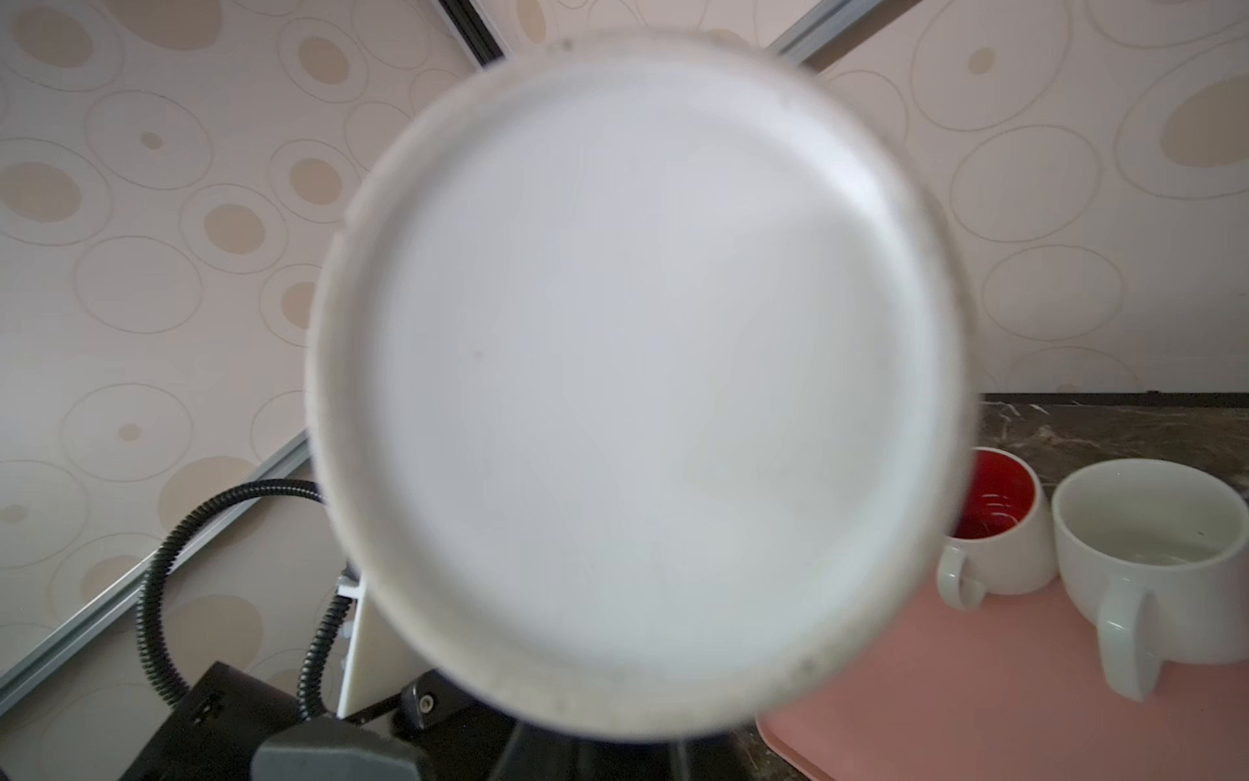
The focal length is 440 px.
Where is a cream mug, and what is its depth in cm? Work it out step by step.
Location: (999, 546)
Edge pixels: (989, 592), (1030, 466)
Apparent size = sqrt((1030 - 989)^2 + (592 - 466)^2) = 133 px
Real size: about 9.8 cm
Distance = focal length * real size / apparent size = 440 * 9.8 / 133 = 32.4 cm
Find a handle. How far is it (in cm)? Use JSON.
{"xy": [1129, 665], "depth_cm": 25.2}
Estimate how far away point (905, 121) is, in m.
0.420
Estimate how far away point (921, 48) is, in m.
0.378
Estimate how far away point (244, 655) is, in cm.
54.8
